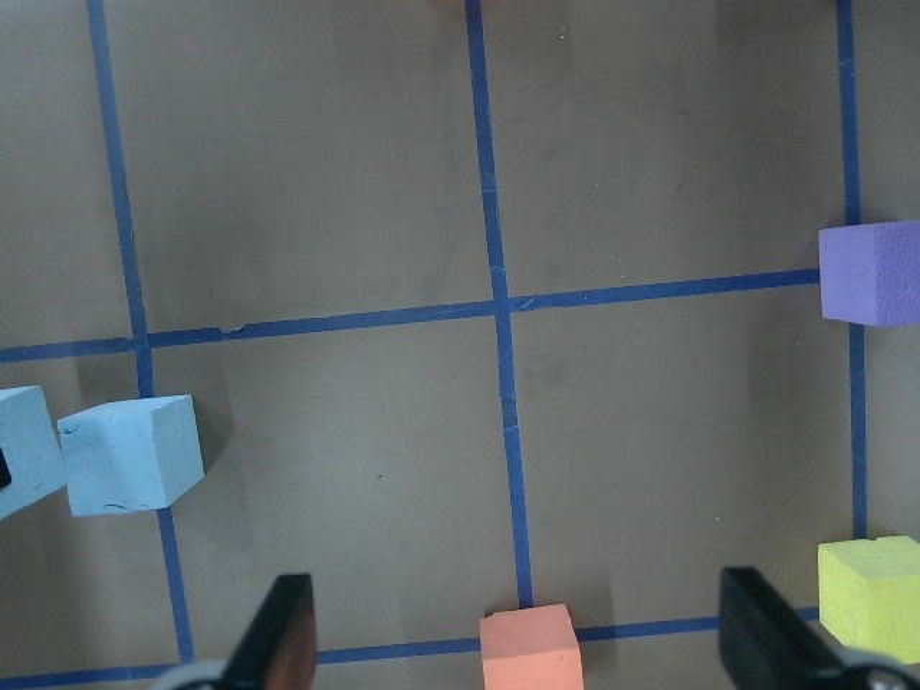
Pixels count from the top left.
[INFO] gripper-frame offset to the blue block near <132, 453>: left 0.208 m, down 0.032 m, forward 0.232 m
